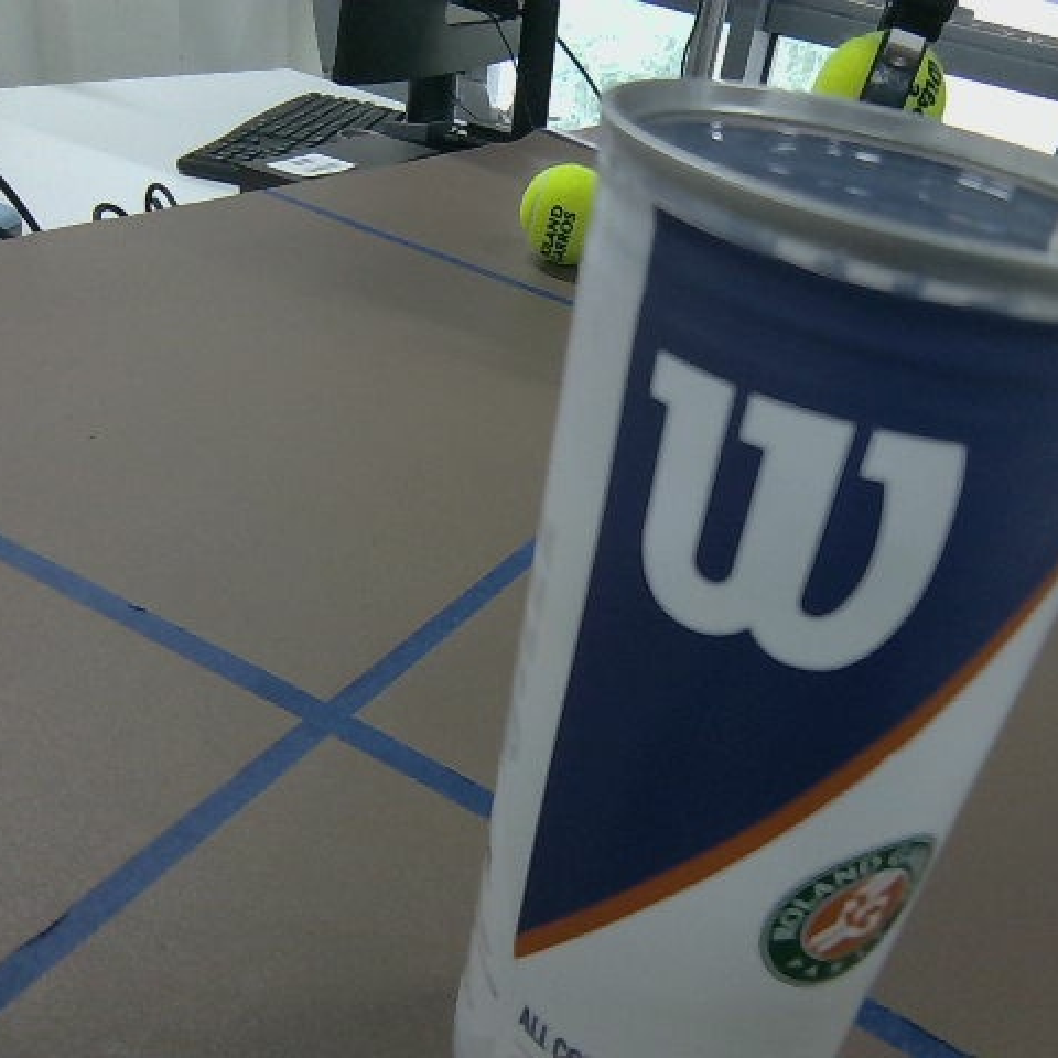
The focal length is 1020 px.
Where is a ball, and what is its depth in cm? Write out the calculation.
Pixel: (558, 199)
Endpoints: (544, 259), (566, 164)
Span in the image = √((566 - 544)² + (259 - 164)²) = 98 px
Physical span ≈ 6.6 cm
Depth = focal length × physical span / span in the image = 1020 × 6.6 / 98 = 68.7 cm
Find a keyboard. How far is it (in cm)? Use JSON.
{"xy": [307, 120], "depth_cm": 128.8}
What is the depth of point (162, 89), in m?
1.383
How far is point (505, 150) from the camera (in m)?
0.985
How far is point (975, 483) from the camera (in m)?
0.105
